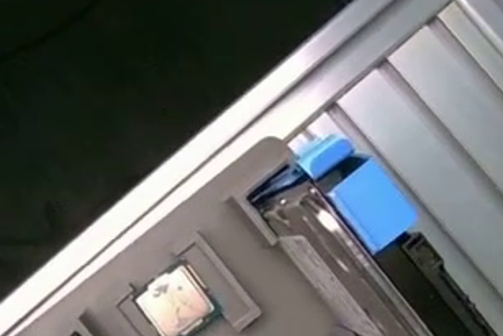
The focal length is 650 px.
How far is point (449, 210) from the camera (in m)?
0.377
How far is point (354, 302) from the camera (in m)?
0.272
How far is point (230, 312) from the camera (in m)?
0.359
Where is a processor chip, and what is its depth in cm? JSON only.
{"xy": [174, 302], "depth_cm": 35.5}
